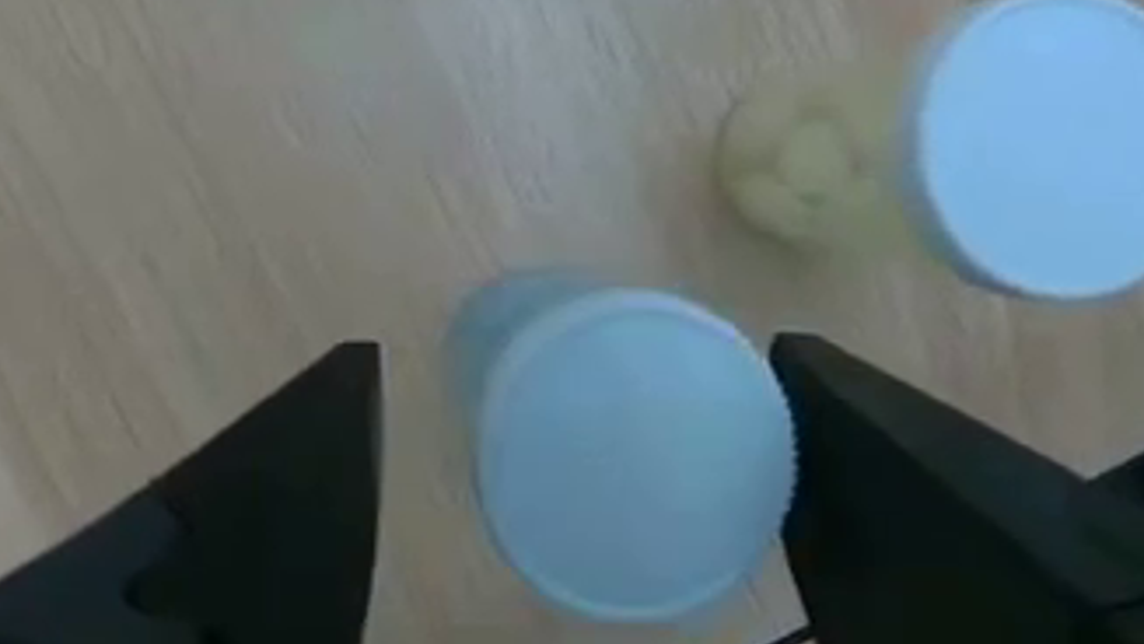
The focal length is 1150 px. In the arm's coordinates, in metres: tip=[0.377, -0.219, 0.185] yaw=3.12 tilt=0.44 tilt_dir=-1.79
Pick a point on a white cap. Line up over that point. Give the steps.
White cap: at (1058, 120)
Going straight down, the gripper lands at: (579, 392)
Error right in the image ≈ 0.037 m
Error up in the image ≈ 0.025 m
Image right, in the arm's axes = (cos(yaw), sin(yaw)) = (cos(3.12), sin(3.12)) = (-1.000, 0.022)
Image up, in the arm's axes = (-sin(yaw), cos(yaw)) = (-0.022, -1.000)
Move = error right × image right + error up × image up = 0.037 × (-1.000, 0.022) + 0.025 × (-0.022, -1.000) = (-0.038, -0.024) m
Goal = tip + move = (0.377, -0.219) + (-0.038, -0.024) = (0.339, -0.243) m
Distance to move = √((-0.038)² + (-0.024)²) = 0.045 m
Lined up before the move (within 0.02 m)? 0.045 ≥ 0.02, so no
